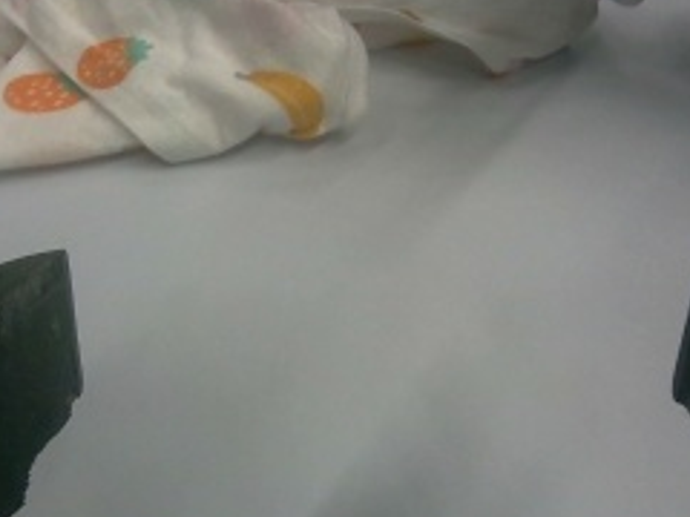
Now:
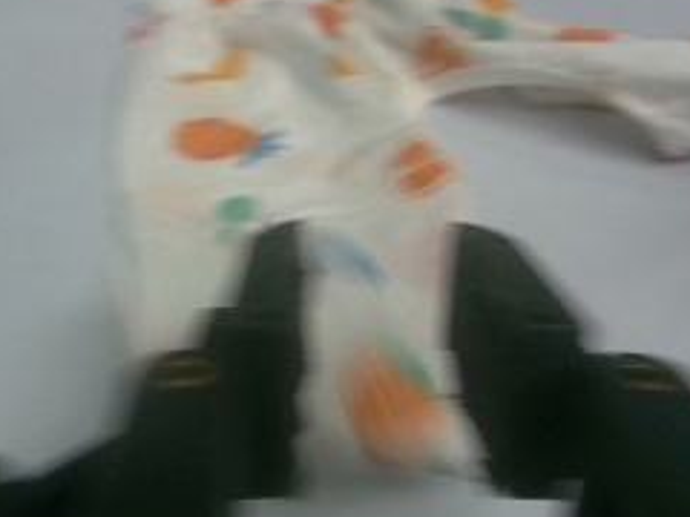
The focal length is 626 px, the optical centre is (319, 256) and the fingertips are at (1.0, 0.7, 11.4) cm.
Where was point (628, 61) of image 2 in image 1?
out of view
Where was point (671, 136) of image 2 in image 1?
[488, 52]
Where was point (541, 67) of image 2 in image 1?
[350, 7]
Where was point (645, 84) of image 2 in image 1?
[446, 4]
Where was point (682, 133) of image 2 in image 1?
[497, 46]
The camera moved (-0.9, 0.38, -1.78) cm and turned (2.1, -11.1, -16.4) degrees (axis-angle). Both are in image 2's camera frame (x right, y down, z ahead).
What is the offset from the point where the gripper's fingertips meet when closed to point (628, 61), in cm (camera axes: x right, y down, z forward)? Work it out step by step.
In image 1: out of view, so can't triangulate
Estimated depth ≈ 26.8 cm
Right of the camera = (x - centre x) · depth / focal length = (628 - 319) · 26.8 / 626 = 13.2 cm
Down from the camera = (y - centre y) · depth / focal length = (61 - 256) · 26.8 / 626 = -8.3 cm
Offset = (right, down, depth) - fingertips = (13.2, -8.3, 26.8) - (1.0, 0.7, 11.4) = (12.2, -9.0, 15.4) cm
Between the fingers? no
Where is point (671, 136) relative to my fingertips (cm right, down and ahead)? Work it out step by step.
In image 1: (488, 52)
Lens distortion: small
With the camera's turn undone = (488, 52) rotated by (-2.1, 11.1, 16.4) degrees = (676, 139)
Shift in x = 676 - 671 = 5 px, too small to triangulate
Estimated depth ≈ 27.7 cm
Right of the camera ≈ 15.7 cm
Down from the camera ≈ -5.4 cm
Offset = (right, down, depth) - fingertips = (15.7, -5.4, 27.7) - (1.0, 0.7, 11.4) = (14.7, -6.1, 16.3) cm
Between the fingers? no
